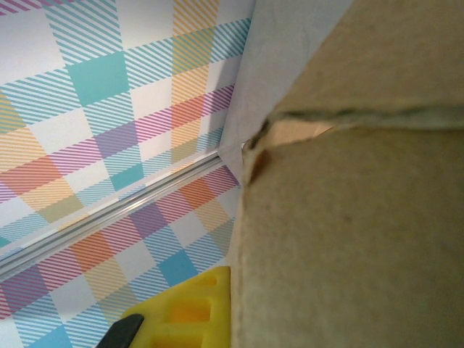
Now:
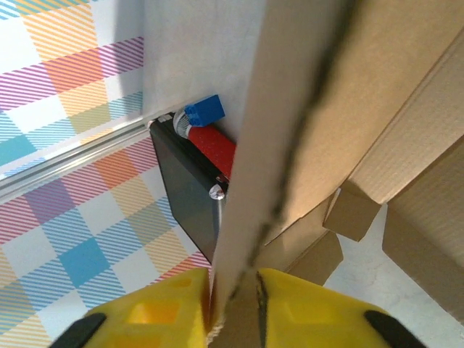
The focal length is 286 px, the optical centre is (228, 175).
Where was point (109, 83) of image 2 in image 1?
[202, 121]
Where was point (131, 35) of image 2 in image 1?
[226, 84]
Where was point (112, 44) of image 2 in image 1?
[213, 91]
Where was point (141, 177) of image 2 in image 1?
[218, 199]
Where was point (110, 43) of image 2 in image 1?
[212, 91]
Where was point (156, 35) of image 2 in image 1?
[248, 81]
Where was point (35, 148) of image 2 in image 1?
[143, 176]
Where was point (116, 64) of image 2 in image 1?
[211, 106]
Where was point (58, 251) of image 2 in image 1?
[157, 260]
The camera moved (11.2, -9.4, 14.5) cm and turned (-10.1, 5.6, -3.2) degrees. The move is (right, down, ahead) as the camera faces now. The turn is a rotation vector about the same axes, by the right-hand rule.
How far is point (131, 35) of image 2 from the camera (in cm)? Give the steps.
Match in image 1: (226, 84)
Lens distortion: small
Without the rotation = (226, 84) rotated by (10.1, -5.6, 3.2) degrees = (204, 23)
Parallax in x = 204 - 131 = 73 px
Pixels from centre = 204 - 228 = -24 px
Depth = (focal length × move right - pixels from centre × move ahead) / parallax = (286 × 11.2 - (-24) × 14.5) / 73 = (3203.2 - (-348)) / 73 = 3551.2 / 73 = 48.6 cm
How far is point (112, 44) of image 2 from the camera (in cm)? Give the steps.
Match in image 1: (213, 91)
Lens distortion: small
Without the rotation = (213, 91) rotated by (10.1, -5.6, 3.2) degrees = (189, 30)
Parallax in x = 189 - 112 = 77 px
Pixels from centre = 189 - 228 = -39 px
Depth = (focal length × move right - pixels from centre × move ahead) / parallax = (286 × 11.2 - (-39) × 14.5) / 77 = (3203.2 - (-565.5)) / 77 = 3768.7 / 77 = 48.9 cm
